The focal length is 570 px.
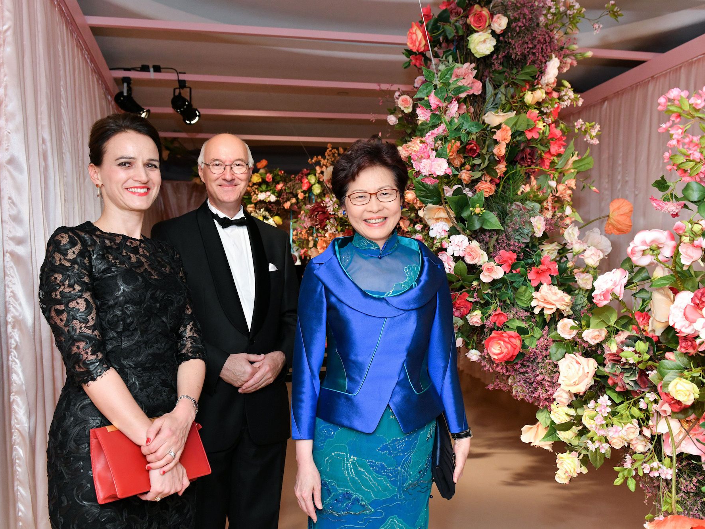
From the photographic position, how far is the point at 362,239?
5.72 ft

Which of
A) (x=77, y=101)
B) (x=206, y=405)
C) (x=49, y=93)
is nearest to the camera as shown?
(x=206, y=405)

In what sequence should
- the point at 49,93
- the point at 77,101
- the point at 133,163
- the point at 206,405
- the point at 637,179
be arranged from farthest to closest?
1. the point at 637,179
2. the point at 77,101
3. the point at 49,93
4. the point at 206,405
5. the point at 133,163

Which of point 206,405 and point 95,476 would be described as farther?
point 206,405

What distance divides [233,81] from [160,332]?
3.66 m

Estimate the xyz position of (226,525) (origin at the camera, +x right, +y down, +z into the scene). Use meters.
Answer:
(-0.68, 1.41, 3.12)

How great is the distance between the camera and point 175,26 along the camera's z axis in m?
3.84

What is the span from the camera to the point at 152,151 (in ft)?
5.54

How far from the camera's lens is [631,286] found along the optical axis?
1.63m

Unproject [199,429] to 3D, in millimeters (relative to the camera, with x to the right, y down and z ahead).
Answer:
(-540, 585, 2047)

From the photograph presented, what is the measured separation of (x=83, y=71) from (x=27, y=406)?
9.05 feet

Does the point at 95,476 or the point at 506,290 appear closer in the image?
the point at 95,476

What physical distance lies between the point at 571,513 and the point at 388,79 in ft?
12.6

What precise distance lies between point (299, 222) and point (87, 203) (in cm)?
150

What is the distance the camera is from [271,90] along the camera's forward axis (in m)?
5.50

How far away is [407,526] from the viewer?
167 centimetres

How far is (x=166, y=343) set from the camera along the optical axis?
64.1 inches

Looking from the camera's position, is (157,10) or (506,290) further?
(157,10)

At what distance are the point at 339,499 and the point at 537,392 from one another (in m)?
0.89

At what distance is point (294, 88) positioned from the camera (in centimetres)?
543

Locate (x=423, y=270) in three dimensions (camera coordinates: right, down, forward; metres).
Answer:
(0.22, 0.02, 1.75)

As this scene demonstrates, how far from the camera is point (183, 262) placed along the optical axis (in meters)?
2.14

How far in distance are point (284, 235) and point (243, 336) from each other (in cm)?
47
